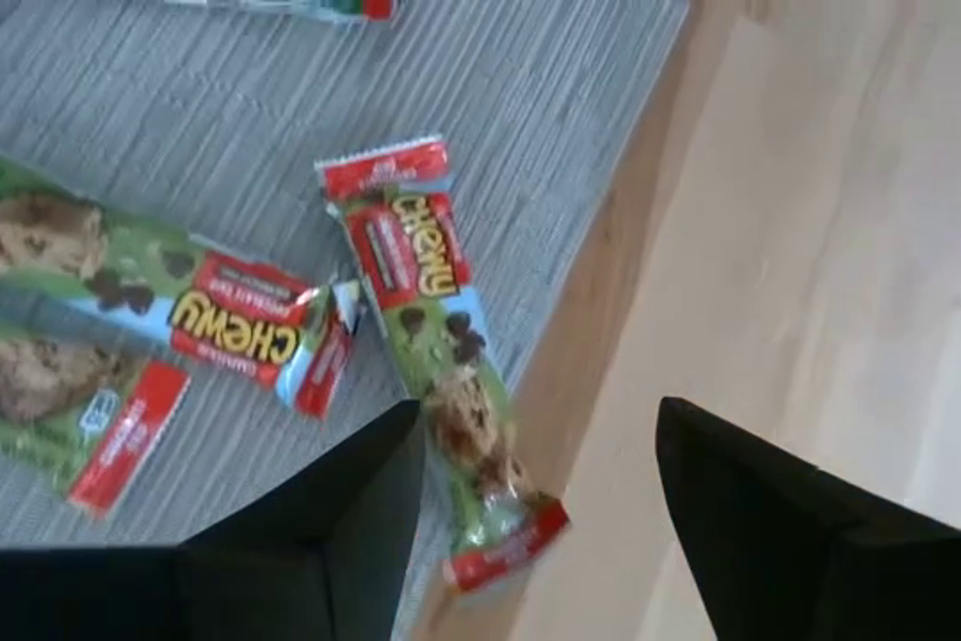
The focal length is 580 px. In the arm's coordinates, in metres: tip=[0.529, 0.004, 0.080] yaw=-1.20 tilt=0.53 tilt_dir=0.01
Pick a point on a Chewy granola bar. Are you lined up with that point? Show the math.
Chewy granola bar: at (442, 340)
Going straight down, the gripper lands at: (474, 412)
Gap right in the picture ≈ -0.011 m
Gap up in the picture ≈ 0.022 m
Picture right, in the arm's axes = (cos(yaw), sin(yaw)) = (cos(-1.20), sin(-1.20)) = (0.362, -0.932)
Picture up, in the arm's axes = (-sin(yaw), cos(yaw)) = (0.932, 0.362)
Move = gap right × picture right + gap up × picture up = -0.011 × (0.362, -0.932) + 0.022 × (0.932, 0.362) = (0.017, 0.018) m
New position = tip + move = (0.529, 0.004) + (0.017, 0.018) = (0.546, 0.022) m
Length of the move = √(0.017² + 0.018²) = 0.025 m
Lined up (within 0.02 m)? 0.025 ≥ 0.02, so no
